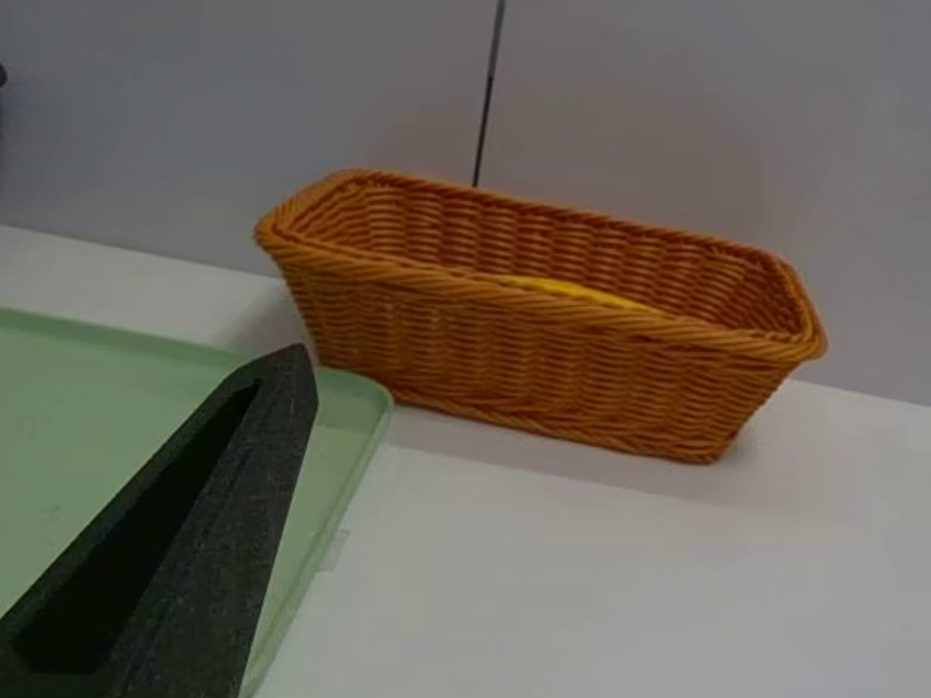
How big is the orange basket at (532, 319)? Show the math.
Actual size ≈ 25.7 cm
Opposite edges: (274, 263), (795, 371)
Size in the image = √((795 - 274)² + (371 - 263)²) = 532 px
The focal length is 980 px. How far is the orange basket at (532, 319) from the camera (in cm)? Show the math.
Distance = focal length · actual size / size in the image = 980 · 25.7 / 532 = 47.3 cm
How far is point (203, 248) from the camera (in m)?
0.66
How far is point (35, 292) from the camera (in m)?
0.56
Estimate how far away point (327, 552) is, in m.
0.39
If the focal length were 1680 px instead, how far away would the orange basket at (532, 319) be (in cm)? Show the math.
Distance = focal length · actual size / size in the image = 1680 · 25.7 / 532 = 81.2 cm
